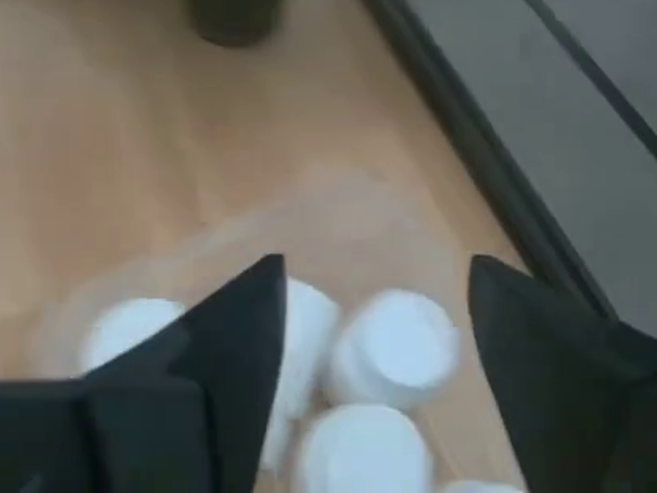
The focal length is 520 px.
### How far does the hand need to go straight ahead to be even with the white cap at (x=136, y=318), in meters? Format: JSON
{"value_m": 0.057}

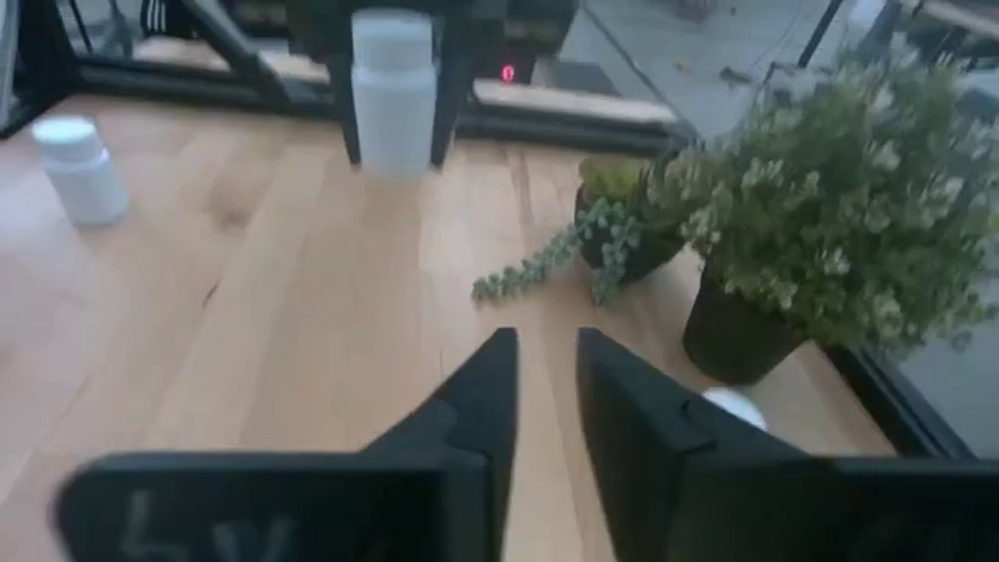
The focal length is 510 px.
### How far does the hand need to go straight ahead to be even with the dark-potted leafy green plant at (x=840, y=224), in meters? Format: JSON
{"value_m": 0.141}

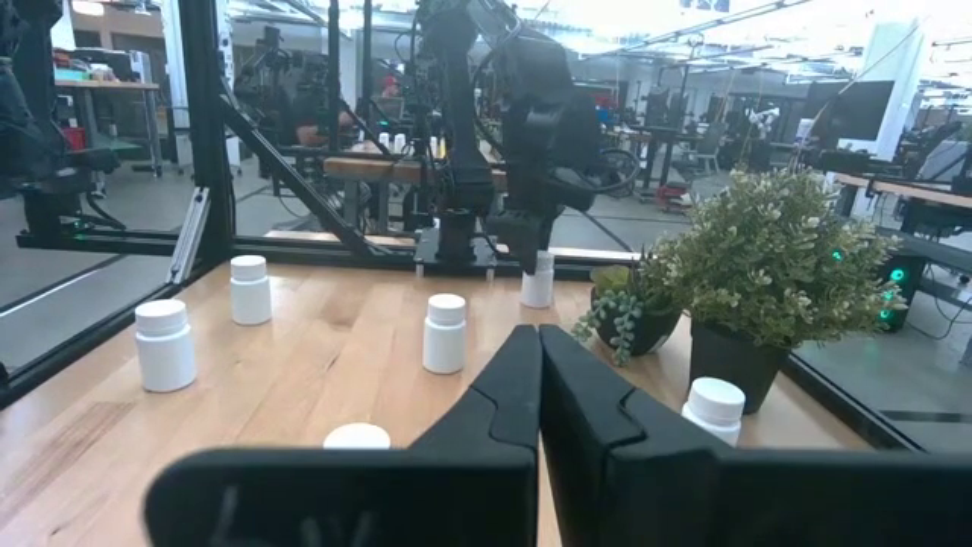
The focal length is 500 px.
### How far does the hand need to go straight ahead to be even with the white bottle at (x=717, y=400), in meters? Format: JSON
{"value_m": 0.196}

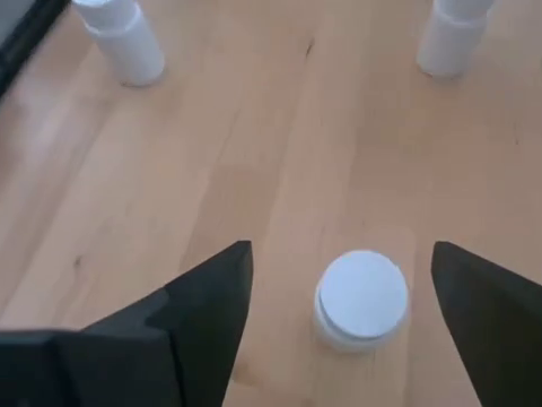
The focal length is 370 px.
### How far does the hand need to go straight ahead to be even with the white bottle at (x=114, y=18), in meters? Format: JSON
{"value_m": 0.170}

